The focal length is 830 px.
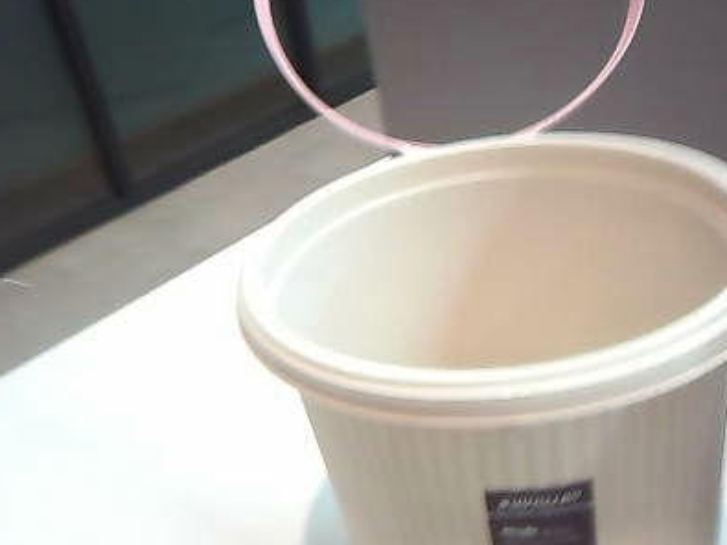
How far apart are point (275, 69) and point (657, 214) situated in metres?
3.481

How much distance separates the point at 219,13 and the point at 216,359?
2935 mm

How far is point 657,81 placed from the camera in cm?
77.5

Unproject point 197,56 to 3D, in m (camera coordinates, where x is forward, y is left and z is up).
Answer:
(3.444, 0.680, 0.889)

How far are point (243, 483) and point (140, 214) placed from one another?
275.4 centimetres

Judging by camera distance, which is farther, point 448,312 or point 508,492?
point 448,312

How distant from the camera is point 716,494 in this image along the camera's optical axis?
0.389 metres

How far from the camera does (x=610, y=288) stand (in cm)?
48.2

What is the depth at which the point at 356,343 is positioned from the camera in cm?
48.1

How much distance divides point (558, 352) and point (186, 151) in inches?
124.34

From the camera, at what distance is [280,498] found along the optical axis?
63.5 centimetres

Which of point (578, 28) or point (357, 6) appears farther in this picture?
point (357, 6)

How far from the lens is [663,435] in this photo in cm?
32.6

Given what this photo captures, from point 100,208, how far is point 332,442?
3051 millimetres

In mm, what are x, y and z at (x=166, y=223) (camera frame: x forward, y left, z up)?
(3154, 740, 184)

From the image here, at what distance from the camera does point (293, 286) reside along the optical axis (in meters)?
0.430

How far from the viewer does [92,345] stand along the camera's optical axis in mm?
893

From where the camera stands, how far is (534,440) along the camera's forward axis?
0.312 meters

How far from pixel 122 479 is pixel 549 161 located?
43.4cm

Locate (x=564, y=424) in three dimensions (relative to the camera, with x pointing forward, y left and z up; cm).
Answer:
(30.8, -7.4, -5.6)

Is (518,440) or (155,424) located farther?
(155,424)

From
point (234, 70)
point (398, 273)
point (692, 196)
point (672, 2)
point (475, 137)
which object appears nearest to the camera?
point (692, 196)

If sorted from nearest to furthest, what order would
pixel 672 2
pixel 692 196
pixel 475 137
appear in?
1. pixel 692 196
2. pixel 672 2
3. pixel 475 137
